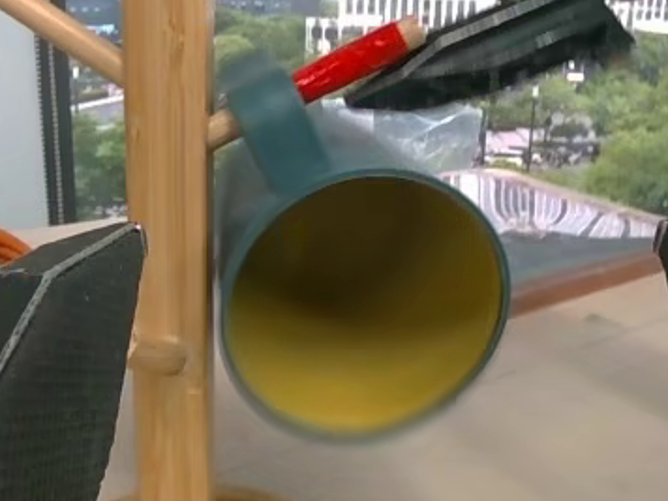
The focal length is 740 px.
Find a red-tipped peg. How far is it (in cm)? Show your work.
Pixel: (355, 59)
Edge pixels: (297, 91), (419, 28)
Span in pixels = sqrt((419 - 297)^2 + (91 - 28)^2) = 137 px
Real span: about 3.6 cm
Depth = focal length * real span / span in pixels = 740 * 3.6 / 137 = 19.4 cm
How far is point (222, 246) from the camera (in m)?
0.19
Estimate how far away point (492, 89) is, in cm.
19.6
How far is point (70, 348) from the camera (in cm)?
7.6
